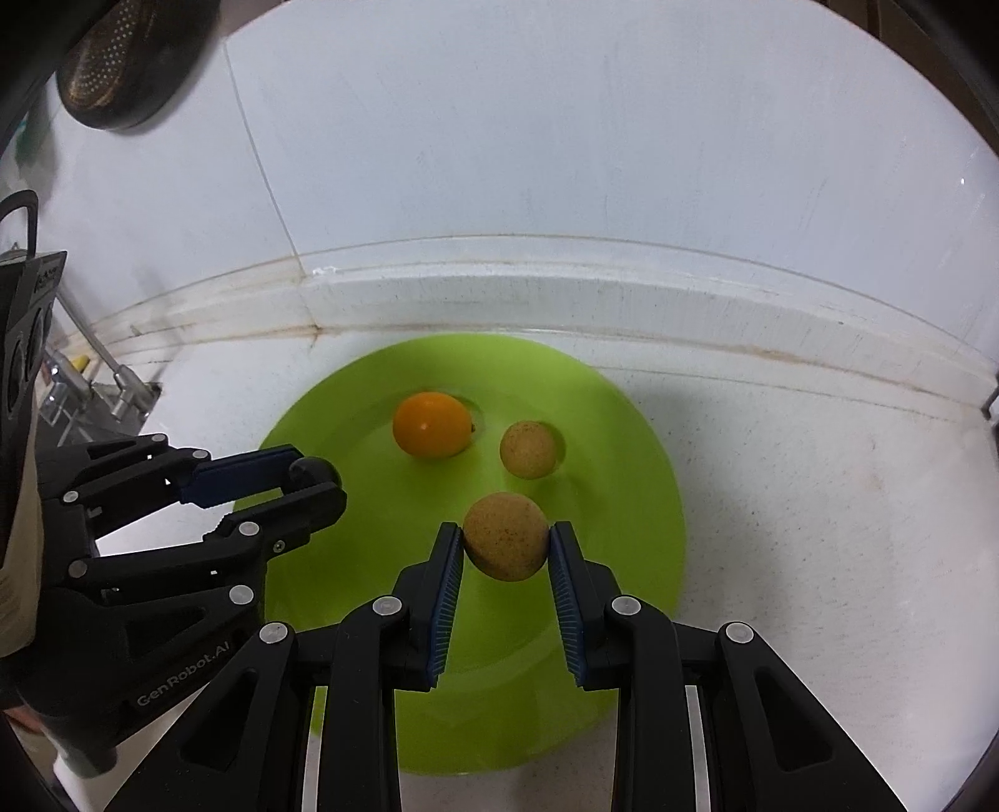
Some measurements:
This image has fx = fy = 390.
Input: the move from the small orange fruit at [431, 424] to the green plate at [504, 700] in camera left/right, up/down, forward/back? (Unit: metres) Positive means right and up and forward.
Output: +0.034, -0.105, -0.055
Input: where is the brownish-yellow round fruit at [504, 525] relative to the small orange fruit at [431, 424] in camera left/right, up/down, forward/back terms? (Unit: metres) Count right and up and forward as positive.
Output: +0.034, -0.031, -0.063
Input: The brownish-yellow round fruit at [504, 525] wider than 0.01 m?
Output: Yes
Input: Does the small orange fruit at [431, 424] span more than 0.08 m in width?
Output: No
